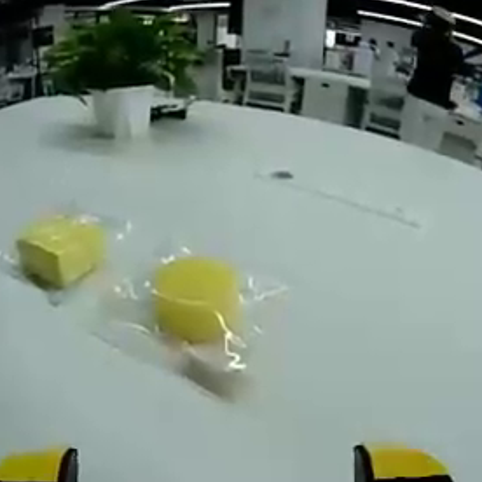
(1) To pan the camera from the square yellow silicone block near x=61, y=250 toward the round yellow block near x=194, y=287, which way should it not turn, left or right?
Solution: left
(2) Should the operator aim the camera further right or left to push the square yellow silicone block near x=61, y=250 out of the frame sooner?
Solution: right
(3) If this photo were flipped left to right, would the round yellow block near x=194, y=287 appear to the right or left of the potted plant?
Solution: left
(4) If the potted plant gets towed away from the middle of the image, which side goes last, left or right?
Solution: right
(5) Leaving out the nearer of the round yellow block near x=194, y=287 and the potted plant to the camera, is the round yellow block near x=194, y=287 the one left?
Solution: no
